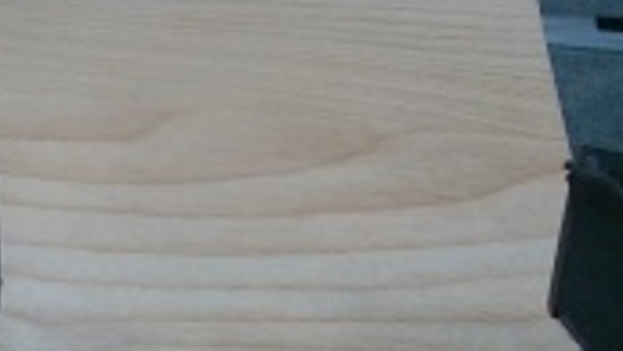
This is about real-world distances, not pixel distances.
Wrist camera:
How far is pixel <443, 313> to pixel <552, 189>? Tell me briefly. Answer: Roughly 1.7 inches.
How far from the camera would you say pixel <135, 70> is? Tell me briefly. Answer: The camera is 8.1 inches from pixel <135, 70>.
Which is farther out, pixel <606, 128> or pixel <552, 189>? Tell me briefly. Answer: It's pixel <606, 128>.
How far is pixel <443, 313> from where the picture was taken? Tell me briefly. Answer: 6.1 inches, roughly.
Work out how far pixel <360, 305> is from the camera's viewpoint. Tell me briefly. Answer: Somewhere near 6.1 inches.
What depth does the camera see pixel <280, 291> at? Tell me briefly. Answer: About 6.2 inches.
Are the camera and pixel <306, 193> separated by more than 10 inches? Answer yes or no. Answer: No
